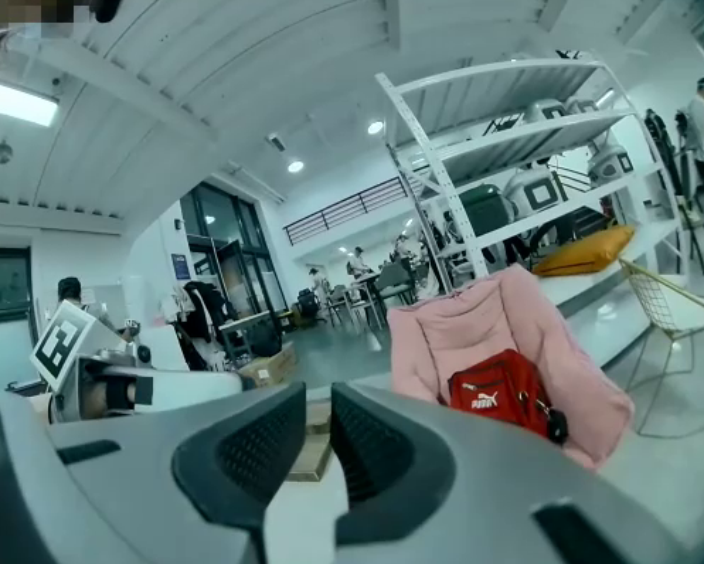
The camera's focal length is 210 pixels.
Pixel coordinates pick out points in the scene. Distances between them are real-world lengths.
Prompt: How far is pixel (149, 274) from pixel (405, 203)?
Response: 604 cm

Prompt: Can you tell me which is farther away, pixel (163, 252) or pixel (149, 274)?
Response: pixel (163, 252)

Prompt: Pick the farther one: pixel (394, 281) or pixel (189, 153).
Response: pixel (394, 281)

